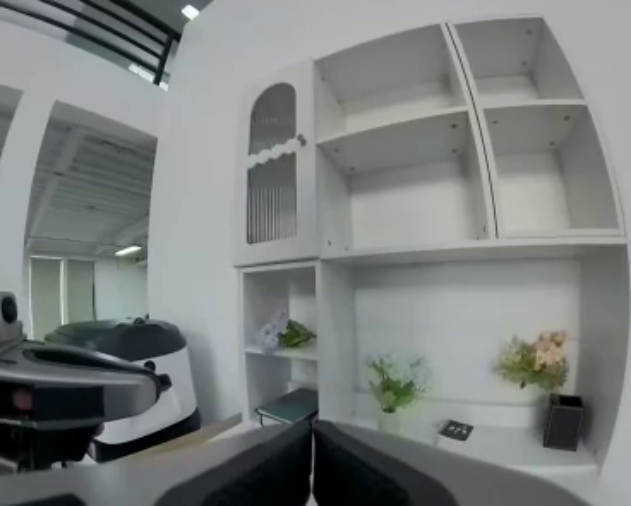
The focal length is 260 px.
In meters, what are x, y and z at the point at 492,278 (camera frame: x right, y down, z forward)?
(0.513, 0.060, 0.667)

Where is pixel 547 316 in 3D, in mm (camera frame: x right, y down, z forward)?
(655, 154, 573)

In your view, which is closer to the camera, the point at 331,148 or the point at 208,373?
the point at 331,148

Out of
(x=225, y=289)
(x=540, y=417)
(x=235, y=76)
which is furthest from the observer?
(x=235, y=76)

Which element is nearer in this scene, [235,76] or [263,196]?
[263,196]

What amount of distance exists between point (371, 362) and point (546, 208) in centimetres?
66.7

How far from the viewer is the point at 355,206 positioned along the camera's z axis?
0.897 metres

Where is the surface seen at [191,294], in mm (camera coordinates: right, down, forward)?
(-673, 209, 1309)

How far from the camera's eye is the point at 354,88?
2.907 feet

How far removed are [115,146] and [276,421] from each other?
9.104ft

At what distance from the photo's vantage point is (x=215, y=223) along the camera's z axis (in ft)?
4.146

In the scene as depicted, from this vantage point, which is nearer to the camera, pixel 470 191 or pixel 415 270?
pixel 470 191

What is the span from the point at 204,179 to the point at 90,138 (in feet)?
5.029

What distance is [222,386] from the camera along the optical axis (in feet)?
3.675

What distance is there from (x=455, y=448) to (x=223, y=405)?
3.464 ft

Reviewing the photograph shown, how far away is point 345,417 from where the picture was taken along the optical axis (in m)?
0.717

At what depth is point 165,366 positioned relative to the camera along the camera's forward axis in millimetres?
880

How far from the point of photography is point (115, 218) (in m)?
3.962

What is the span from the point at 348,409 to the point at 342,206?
659 millimetres

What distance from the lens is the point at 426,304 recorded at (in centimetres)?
74.9

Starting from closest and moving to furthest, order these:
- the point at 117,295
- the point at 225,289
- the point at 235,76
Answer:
the point at 225,289
the point at 235,76
the point at 117,295

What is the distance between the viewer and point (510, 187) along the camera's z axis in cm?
66.9

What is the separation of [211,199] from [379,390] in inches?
46.72
